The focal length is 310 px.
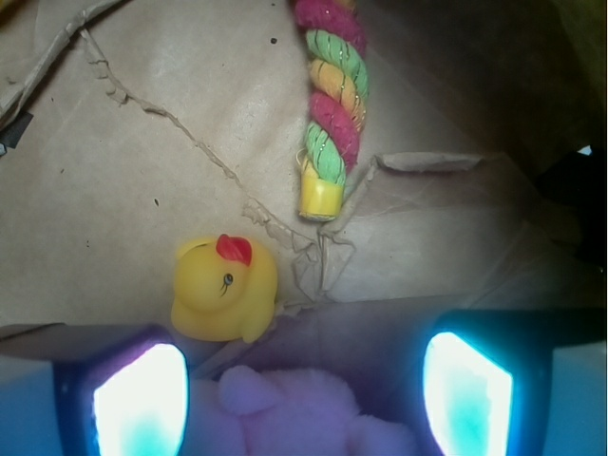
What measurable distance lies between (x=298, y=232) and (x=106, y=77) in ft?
0.277

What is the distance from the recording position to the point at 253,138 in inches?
4.21

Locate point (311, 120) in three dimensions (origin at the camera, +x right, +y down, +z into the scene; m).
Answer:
(0.008, -0.039, 0.107)

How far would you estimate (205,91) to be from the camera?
0.105 m

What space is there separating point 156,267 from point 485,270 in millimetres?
113

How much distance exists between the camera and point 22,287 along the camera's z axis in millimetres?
103

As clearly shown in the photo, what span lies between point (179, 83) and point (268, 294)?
0.077 m

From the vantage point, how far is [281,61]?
10.6cm

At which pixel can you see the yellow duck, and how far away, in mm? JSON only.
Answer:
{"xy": [226, 290], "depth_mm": 81}

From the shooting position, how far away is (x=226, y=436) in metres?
0.077

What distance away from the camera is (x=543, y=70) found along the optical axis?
8.8cm

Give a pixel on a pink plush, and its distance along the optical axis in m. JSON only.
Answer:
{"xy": [304, 412], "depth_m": 0.080}

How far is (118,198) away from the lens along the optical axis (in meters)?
0.105

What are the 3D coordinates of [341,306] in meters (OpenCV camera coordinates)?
(0.018, 0.025, 0.106)

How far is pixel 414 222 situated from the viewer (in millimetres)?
106

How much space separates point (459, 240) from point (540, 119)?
1.89 inches

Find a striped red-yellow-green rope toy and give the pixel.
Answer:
(330, 104)
